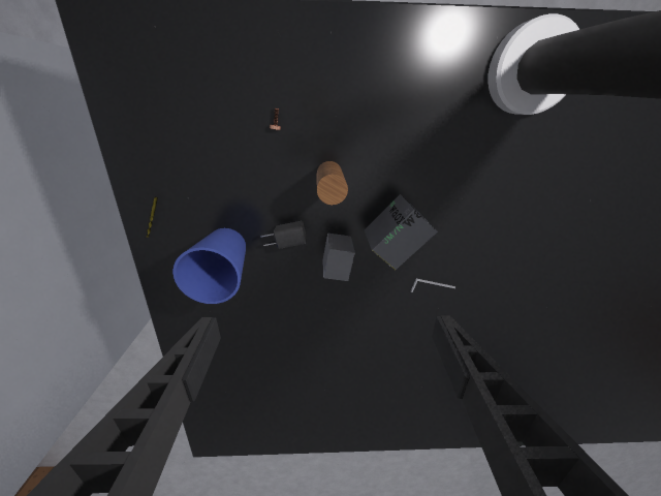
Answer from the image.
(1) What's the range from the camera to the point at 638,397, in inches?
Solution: Maybe 22.8 in.
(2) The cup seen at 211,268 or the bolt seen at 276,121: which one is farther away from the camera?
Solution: I'd go with the cup.
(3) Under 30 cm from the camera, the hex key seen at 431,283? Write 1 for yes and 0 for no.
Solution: 0
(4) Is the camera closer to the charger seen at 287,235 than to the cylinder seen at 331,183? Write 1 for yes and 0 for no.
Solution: 0
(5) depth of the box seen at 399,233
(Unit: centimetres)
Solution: Roughly 33.6 cm.
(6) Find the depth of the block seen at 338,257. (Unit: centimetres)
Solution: It's 36.1 cm away.
